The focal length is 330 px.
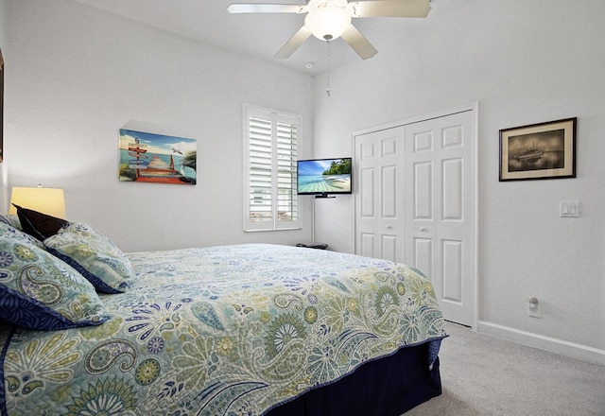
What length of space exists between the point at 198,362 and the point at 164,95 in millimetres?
3194

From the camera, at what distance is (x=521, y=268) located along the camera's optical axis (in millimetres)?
2812

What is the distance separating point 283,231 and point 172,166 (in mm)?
1688

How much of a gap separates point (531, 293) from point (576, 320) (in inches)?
12.9

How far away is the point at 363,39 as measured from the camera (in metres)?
2.51

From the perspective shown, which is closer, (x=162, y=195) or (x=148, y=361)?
(x=148, y=361)

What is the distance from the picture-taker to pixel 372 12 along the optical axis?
89.7 inches

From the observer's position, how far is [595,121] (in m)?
2.44

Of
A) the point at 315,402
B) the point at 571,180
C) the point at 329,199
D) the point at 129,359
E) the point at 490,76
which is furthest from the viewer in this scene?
the point at 329,199

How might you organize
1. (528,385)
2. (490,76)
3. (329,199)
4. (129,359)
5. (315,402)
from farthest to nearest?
1. (329,199)
2. (490,76)
3. (528,385)
4. (315,402)
5. (129,359)

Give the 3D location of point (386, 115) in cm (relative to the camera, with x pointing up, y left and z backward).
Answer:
(108, -98, -390)

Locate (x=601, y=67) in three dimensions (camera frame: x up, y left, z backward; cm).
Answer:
(102, -217, -241)

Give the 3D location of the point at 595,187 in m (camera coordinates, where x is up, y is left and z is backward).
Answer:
(0.15, -2.15, -2.44)

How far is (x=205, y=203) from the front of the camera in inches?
152

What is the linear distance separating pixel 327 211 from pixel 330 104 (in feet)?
4.86

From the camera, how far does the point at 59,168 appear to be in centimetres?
297

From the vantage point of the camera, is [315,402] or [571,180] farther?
[571,180]

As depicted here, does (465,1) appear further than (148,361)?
Yes

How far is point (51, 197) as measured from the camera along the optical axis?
8.38ft

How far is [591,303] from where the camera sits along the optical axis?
2453 millimetres

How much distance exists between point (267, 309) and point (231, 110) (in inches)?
128

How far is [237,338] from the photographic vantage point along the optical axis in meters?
1.20

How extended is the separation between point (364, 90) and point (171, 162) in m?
2.45
